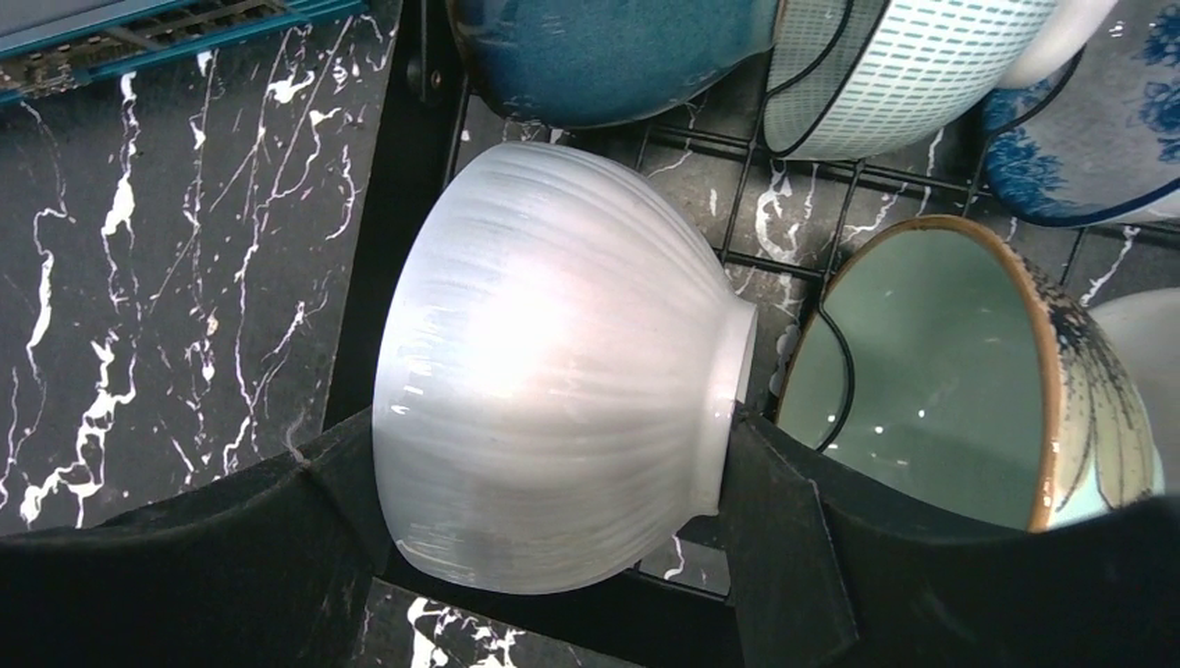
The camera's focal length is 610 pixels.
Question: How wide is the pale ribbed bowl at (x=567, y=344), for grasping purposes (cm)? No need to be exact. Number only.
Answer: 7

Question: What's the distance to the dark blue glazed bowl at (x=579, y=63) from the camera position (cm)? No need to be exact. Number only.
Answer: 14

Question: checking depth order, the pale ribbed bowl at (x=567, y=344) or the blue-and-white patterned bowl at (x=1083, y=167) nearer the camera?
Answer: pale ribbed bowl

